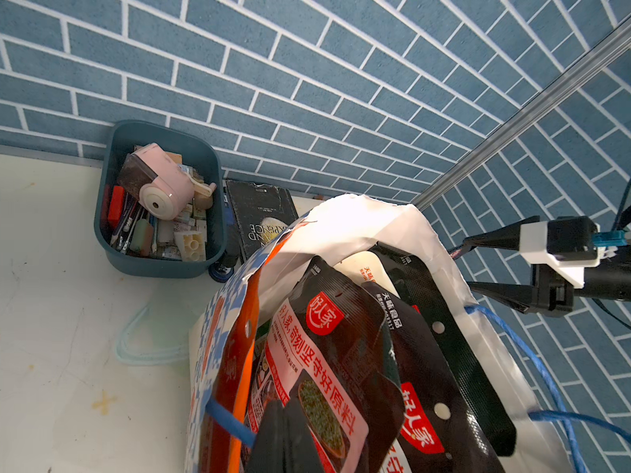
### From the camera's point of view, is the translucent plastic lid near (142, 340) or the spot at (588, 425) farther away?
the spot at (588, 425)

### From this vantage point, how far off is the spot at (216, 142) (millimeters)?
483 millimeters

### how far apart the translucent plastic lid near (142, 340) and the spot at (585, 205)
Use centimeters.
87.1 centimeters

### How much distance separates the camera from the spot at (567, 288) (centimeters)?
30.1 centimeters

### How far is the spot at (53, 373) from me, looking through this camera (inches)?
9.8 inches

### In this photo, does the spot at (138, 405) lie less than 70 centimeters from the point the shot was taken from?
yes

